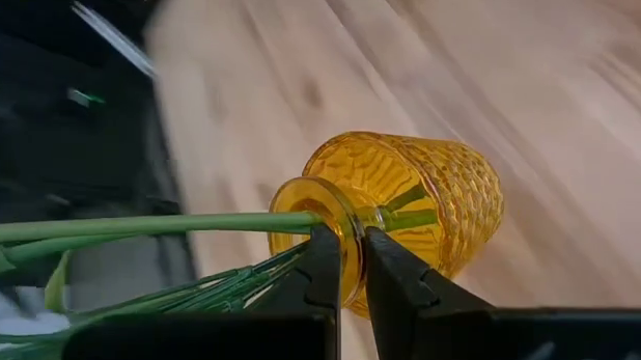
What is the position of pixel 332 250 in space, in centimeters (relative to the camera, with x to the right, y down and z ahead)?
(0.3, 1.8, 8.4)

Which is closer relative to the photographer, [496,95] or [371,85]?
[496,95]

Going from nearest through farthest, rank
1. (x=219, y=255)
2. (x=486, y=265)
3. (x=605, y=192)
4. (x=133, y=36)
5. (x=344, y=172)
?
(x=344, y=172) → (x=605, y=192) → (x=486, y=265) → (x=219, y=255) → (x=133, y=36)

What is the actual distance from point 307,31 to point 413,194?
0.307 meters

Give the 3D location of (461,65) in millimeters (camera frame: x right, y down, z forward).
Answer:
(107, -87, 253)

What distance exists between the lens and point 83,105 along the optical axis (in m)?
0.743

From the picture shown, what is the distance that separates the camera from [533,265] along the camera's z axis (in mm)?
202

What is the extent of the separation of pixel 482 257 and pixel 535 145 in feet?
0.263

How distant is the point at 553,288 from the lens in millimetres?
194

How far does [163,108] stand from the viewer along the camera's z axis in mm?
575

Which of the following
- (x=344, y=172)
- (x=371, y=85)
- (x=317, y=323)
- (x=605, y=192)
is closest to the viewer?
(x=317, y=323)

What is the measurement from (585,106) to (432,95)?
10.0 centimetres

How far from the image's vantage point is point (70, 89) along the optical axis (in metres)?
0.724

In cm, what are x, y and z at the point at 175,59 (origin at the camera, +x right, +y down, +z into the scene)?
(-24.9, -20.8, 58.0)

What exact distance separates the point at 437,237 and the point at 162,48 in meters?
0.659

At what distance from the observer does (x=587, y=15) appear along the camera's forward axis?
0.679 feet

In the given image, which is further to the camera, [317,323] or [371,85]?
[371,85]

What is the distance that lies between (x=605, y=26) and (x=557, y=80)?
3.8cm

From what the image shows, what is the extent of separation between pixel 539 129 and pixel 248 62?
0.346 meters

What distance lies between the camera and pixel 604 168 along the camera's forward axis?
18.8 cm

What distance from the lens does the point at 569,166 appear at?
19.9cm

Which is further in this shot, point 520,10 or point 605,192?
point 520,10

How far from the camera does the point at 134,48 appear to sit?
0.634 metres
